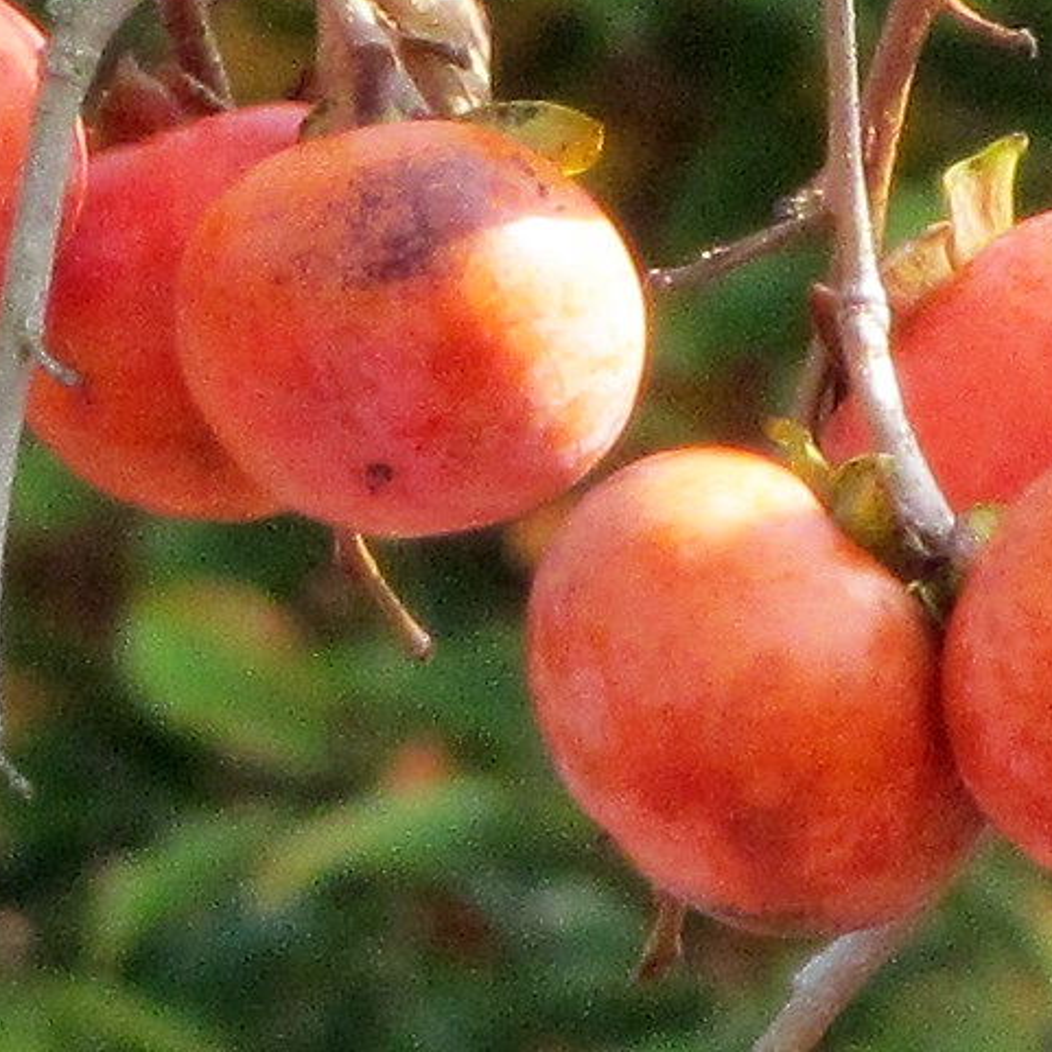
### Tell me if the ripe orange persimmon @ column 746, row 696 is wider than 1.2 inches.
yes

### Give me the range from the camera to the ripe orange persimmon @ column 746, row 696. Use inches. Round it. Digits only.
23

